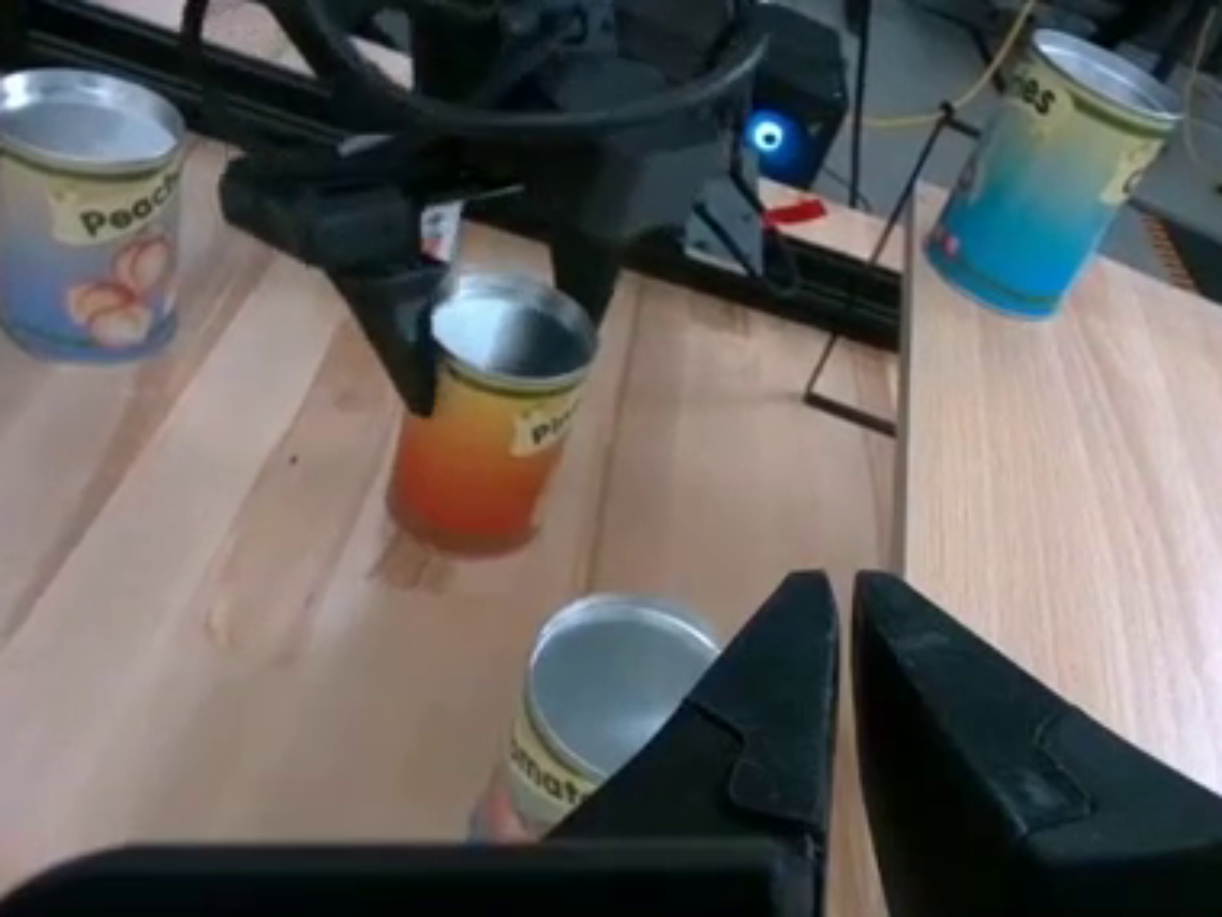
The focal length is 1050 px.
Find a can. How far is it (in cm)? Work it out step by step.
Location: (85, 133)
Edge pixels: (82, 72), (82, 358)
Size in the image = 358 − 72 = 286 px
Actual size ≈ 11.4 cm
Distance from the camera = focal length × actual size ÷ size in the image = 1050 × 11.4 ÷ 286 = 41.9 cm
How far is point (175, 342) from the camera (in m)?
0.47
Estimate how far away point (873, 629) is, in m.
0.09
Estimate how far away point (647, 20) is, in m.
0.36
